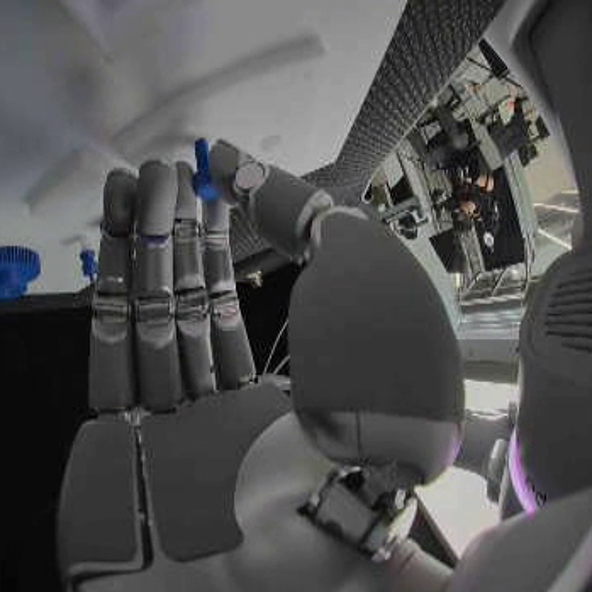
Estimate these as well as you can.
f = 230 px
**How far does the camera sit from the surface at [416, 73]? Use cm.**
13.8

